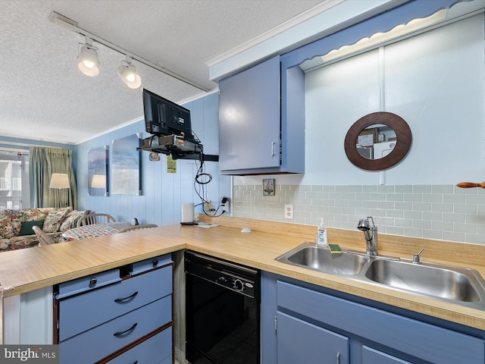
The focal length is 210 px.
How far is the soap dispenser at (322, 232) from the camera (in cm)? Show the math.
Endpoints: (321, 217), (322, 246)
True span: about 18.8 cm
Apparent span = sqrt((322 - 321)^2 + (246 - 217)^2) = 29 px
Depth = focal length * true span / apparent span = 210 * 18.8 / 29 = 136.1 cm
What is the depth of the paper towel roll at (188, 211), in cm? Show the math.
Endpoints: (187, 202), (187, 223)
True span: about 20.4 cm
Apparent span = 223 - 202 = 21 px
Depth = focal length * true span / apparent span = 210 * 20.4 / 21 = 204.0 cm
